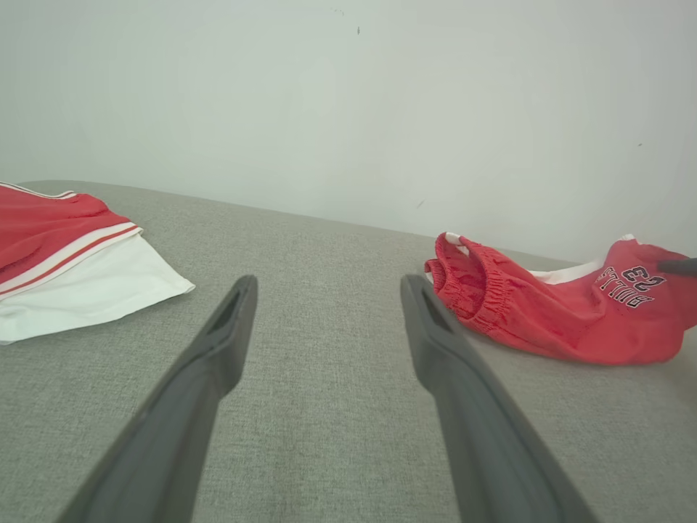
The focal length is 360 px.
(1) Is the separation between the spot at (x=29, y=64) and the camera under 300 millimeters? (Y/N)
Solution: N.
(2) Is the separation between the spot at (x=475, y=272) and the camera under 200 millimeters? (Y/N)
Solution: N.
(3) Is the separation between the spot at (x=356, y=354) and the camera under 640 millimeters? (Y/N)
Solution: Y.
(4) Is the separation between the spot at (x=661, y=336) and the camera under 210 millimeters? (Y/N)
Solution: N.
